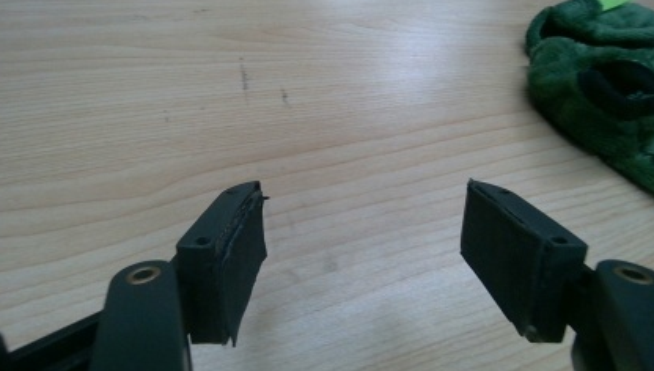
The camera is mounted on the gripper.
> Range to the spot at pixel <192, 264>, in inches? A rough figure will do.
3in.
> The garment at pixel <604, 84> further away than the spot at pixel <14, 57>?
no
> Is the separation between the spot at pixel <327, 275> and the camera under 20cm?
yes
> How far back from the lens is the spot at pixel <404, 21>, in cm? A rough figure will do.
25cm.
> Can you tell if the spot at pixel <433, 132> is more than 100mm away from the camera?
yes
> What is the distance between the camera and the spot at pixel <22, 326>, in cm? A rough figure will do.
It's roughly 12cm from the lens.
